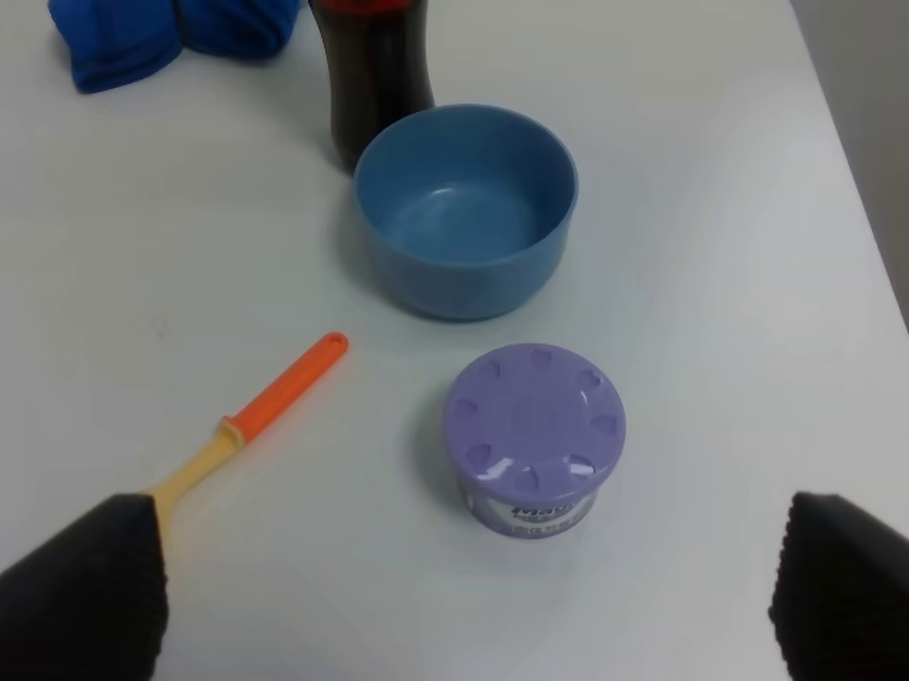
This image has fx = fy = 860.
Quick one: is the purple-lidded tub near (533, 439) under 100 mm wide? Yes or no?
Yes
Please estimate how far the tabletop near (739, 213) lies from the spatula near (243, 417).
302 mm
